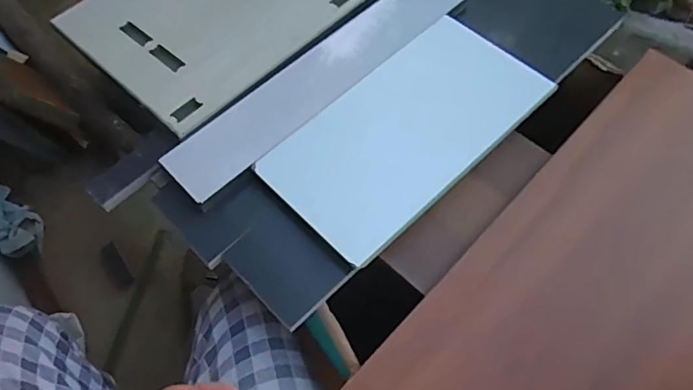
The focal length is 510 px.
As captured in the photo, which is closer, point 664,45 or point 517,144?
point 517,144

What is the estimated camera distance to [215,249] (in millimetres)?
468

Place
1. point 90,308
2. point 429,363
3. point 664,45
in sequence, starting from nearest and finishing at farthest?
point 429,363, point 90,308, point 664,45

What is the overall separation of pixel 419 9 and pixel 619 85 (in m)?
0.232

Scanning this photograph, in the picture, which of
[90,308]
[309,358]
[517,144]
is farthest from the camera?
[90,308]

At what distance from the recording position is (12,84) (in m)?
0.967

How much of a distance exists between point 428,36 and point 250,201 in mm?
282

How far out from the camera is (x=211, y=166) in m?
0.488

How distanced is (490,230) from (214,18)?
15.75 inches

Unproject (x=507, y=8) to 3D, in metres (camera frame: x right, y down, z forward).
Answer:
(0.194, -0.229, 0.657)

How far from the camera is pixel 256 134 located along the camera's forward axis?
20.13 inches

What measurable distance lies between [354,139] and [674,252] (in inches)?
12.16

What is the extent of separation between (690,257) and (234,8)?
1.778 ft

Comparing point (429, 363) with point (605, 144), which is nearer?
point (429, 363)

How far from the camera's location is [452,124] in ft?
1.776

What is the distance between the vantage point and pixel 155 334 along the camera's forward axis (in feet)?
3.206

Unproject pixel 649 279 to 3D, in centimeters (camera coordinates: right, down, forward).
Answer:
(26.5, 7.4, 49.4)

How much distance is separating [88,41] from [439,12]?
16.73 inches

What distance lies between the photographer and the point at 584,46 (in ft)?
2.040

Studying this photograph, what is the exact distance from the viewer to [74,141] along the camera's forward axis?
1.094m

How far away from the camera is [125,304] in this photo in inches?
39.13

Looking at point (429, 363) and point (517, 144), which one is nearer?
point (429, 363)

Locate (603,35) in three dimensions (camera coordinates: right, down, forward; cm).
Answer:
(29.2, -18.4, 63.2)
